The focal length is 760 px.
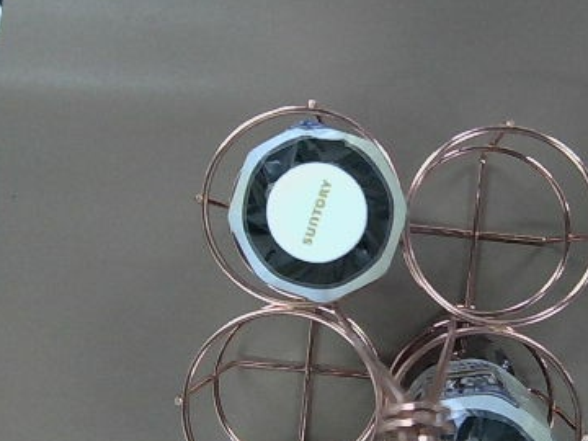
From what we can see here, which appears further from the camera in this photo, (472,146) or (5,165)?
(5,165)

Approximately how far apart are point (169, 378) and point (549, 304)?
0.22 m

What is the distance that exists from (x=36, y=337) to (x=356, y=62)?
0.24 meters

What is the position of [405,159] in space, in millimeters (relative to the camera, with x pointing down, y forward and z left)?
(-36, 437, -65)

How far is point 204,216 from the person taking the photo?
1.438ft

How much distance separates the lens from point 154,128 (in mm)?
455

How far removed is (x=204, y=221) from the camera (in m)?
0.44

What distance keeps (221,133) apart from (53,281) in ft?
0.42

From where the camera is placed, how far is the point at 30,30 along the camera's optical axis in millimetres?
467

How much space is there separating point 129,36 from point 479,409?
30.2 cm

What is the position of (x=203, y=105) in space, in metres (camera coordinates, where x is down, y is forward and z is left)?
(-0.066, 0.452, 0.051)

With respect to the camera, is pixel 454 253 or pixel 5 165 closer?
pixel 454 253

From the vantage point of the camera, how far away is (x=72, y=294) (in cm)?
45.6

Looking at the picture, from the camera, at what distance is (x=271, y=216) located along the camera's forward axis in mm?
265

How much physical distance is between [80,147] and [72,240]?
5.4 cm

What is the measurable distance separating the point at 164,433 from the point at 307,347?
0.320 ft

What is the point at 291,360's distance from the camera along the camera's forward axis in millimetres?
439

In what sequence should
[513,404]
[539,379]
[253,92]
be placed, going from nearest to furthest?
[513,404], [539,379], [253,92]

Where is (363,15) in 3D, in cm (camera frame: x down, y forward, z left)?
(-11.8, 44.4, -4.0)

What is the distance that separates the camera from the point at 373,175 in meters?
0.28

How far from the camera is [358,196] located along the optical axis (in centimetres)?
25.8

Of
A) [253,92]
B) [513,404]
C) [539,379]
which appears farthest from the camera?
[253,92]

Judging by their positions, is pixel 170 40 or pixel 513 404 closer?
pixel 513 404
